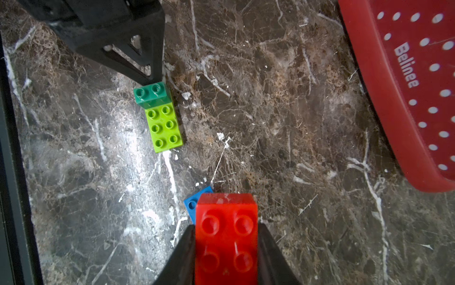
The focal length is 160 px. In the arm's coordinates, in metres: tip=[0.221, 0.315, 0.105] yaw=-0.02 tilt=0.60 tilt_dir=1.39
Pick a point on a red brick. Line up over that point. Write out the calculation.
Red brick: pixel (226, 237)
Where the gripper would land: (228, 232)
Offset right in the image ≈ -0.002 m
Offset up in the image ≈ 0.005 m, ignoring height (the point only appears below the landing spot because of the viewpoint)
Image right, in the arm's axes = (cos(yaw), sin(yaw)) = (cos(-0.02), sin(-0.02)) = (1.000, -0.020)
Image up, in the arm's axes = (-sin(yaw), cos(yaw)) = (0.020, 1.000)
Move = offset right * image right + offset up * image up = -0.002 * (1.000, -0.020) + 0.005 * (0.020, 1.000) = (-0.002, 0.005) m
Target = tip + move = (0.221, 0.315) + (-0.002, 0.005) = (0.219, 0.320) m
Length of the move = sqrt((-0.002)^2 + 0.005^2) = 0.005 m
Lined up before moving (within 0.02 m)? 0.005 < 0.02, so yes
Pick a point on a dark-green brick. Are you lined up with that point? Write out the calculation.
Dark-green brick: pixel (151, 95)
Where the gripper would land: (228, 232)
Offset right in the image ≈ -0.073 m
Offset up in the image ≈ 0.104 m
Image right, in the arm's axes = (cos(yaw), sin(yaw)) = (cos(-0.02), sin(-0.02)) = (1.000, -0.020)
Image up, in the arm's axes = (-sin(yaw), cos(yaw)) = (0.020, 1.000)
Move = offset right * image right + offset up * image up = -0.073 * (1.000, -0.020) + 0.104 * (0.020, 1.000) = (-0.071, 0.105) m
Target = tip + move = (0.221, 0.315) + (-0.071, 0.105) = (0.150, 0.420) m
Length of the move = sqrt((-0.071)^2 + 0.105^2) = 0.127 m
Lined up (within 0.02 m)? 0.127 >= 0.02, so no
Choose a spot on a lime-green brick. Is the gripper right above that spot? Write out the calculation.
Lime-green brick: pixel (164, 126)
Where the gripper would land: (228, 232)
Offset right in the image ≈ -0.064 m
Offset up in the image ≈ 0.076 m
Image right, in the arm's axes = (cos(yaw), sin(yaw)) = (cos(-0.02), sin(-0.02)) = (1.000, -0.020)
Image up, in the arm's axes = (-sin(yaw), cos(yaw)) = (0.020, 1.000)
Move = offset right * image right + offset up * image up = -0.064 * (1.000, -0.020) + 0.076 * (0.020, 1.000) = (-0.062, 0.077) m
Target = tip + move = (0.221, 0.315) + (-0.062, 0.077) = (0.159, 0.392) m
Length of the move = sqrt((-0.062)^2 + 0.077^2) = 0.099 m
Lined up (within 0.02 m)? 0.099 >= 0.02, so no
